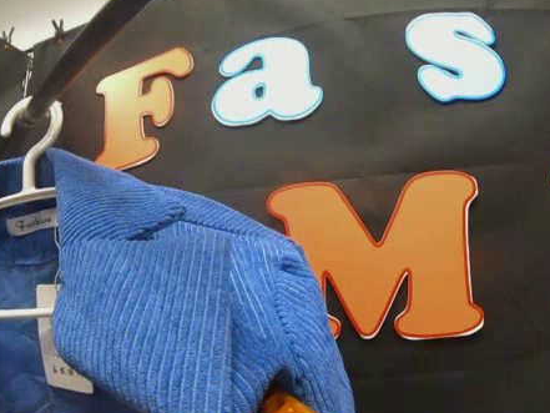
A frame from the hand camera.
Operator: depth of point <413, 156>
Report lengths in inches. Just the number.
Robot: 26.2
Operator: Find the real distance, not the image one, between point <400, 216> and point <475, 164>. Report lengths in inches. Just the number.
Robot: 6.8
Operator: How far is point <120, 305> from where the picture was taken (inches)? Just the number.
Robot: 4.7
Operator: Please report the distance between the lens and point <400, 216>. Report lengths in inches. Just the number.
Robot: 25.2
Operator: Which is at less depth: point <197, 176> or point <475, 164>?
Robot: point <475, 164>
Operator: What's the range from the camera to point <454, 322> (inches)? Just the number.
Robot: 22.3
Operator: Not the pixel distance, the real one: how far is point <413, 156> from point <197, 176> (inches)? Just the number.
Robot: 16.0
